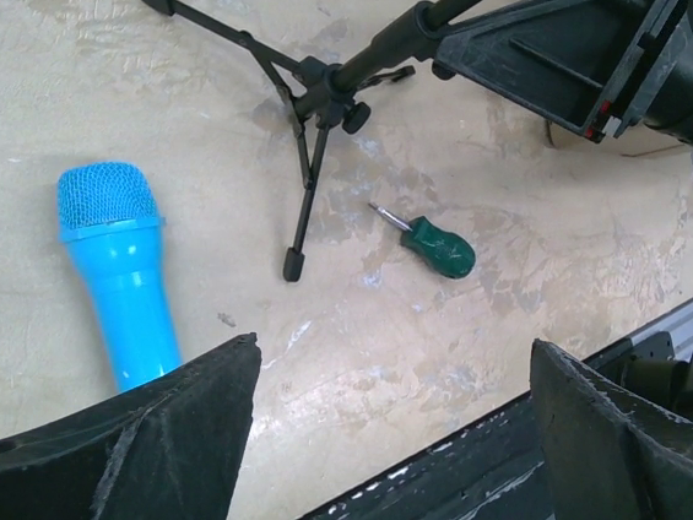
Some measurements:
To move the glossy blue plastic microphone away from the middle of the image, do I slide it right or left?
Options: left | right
left
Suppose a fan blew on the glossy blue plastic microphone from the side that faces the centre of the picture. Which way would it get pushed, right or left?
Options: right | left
left
